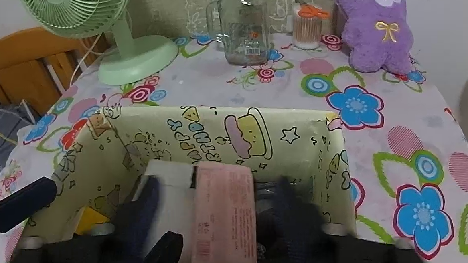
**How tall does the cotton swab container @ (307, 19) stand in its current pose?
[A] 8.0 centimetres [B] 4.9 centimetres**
[A] 8.0 centimetres

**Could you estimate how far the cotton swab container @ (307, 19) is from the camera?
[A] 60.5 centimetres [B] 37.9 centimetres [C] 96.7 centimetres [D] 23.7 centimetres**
[B] 37.9 centimetres

